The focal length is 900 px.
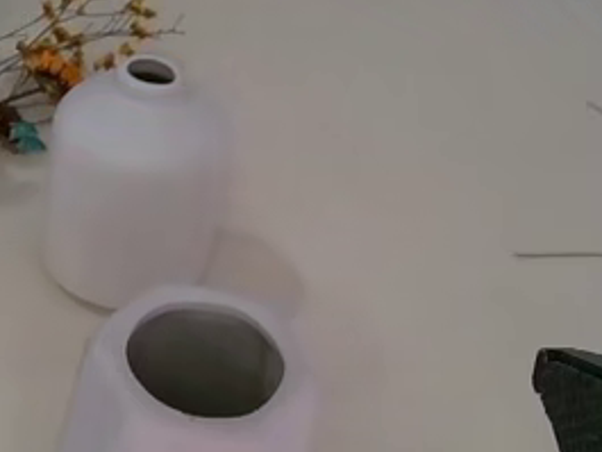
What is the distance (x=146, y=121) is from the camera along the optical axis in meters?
0.340

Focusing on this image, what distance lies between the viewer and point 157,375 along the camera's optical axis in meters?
0.200

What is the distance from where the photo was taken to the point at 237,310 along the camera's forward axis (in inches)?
7.99

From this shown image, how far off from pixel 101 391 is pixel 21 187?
0.871 ft

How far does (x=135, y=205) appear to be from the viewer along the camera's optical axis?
0.345 metres

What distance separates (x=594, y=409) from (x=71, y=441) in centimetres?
13.3

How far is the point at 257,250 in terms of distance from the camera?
0.438m

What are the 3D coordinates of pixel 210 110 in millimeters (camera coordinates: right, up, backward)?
(-37, 46, -361)

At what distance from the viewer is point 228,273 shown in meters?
0.421

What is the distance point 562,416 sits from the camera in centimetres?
10.2

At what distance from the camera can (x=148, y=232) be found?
13.91 inches

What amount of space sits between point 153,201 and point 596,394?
0.267m

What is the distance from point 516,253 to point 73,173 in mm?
255

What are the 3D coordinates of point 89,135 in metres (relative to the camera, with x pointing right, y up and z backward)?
(-0.081, 0.035, -0.339)

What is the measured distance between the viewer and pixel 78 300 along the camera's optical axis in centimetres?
38.0

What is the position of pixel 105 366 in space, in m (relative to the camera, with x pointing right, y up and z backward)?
(-0.041, -0.029, -0.182)
